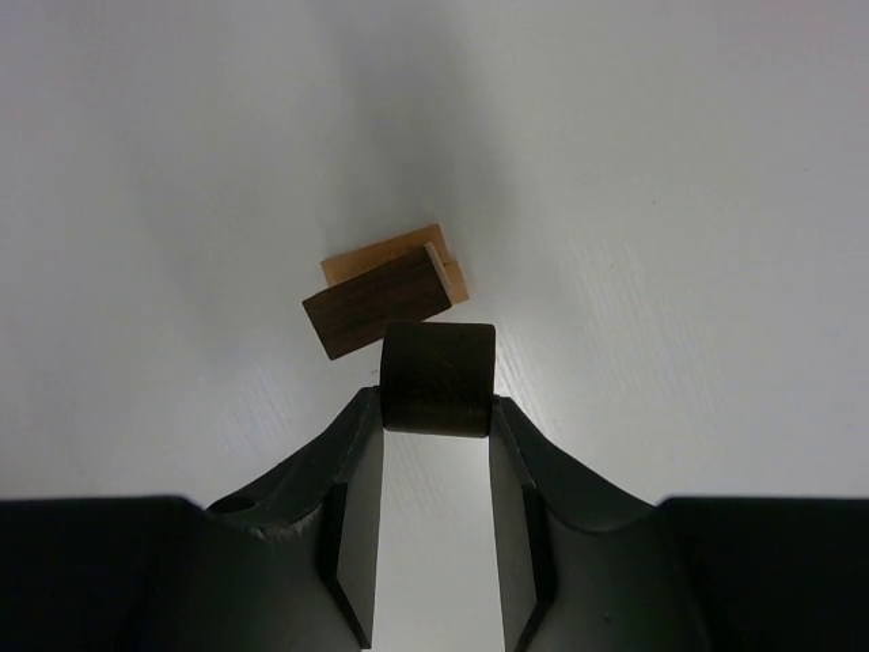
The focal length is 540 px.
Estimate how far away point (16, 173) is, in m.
0.323
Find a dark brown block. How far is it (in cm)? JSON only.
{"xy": [436, 379], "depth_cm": 14.6}
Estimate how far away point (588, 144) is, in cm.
31.9
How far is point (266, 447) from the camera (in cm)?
35.3
